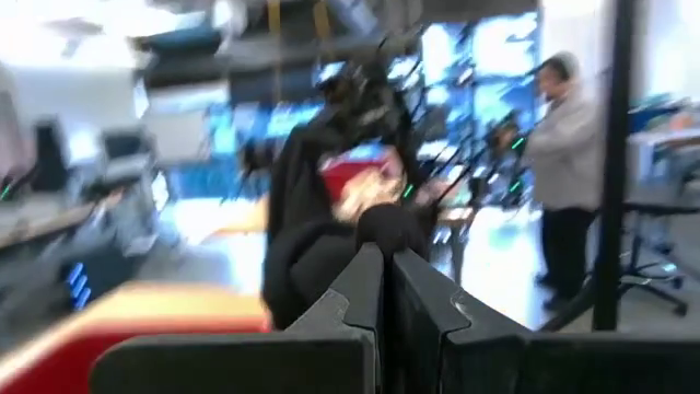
(1) pixel (614, 282) or pixel (418, 366) nearer to camera
Solution: Pixel (418, 366).
(2) Give me the depth of pixel (362, 325).
Solution: Approximately 60 millimeters.
(3) Not the pixel distance, the real one: how far is pixel (608, 280) from pixel (616, 183)?
Solution: ~176 millimeters
(4) How far would I have to move to get from pixel (418, 366) to pixel (362, 325) in a straight line?
Solution: They're about 23 millimeters apart.
(5) Report the depth value at pixel (614, 193).
Solution: About 583 millimeters.
(6) How far away does pixel (608, 280) sit from the point where this was shot?
Solution: 620 millimeters, roughly.
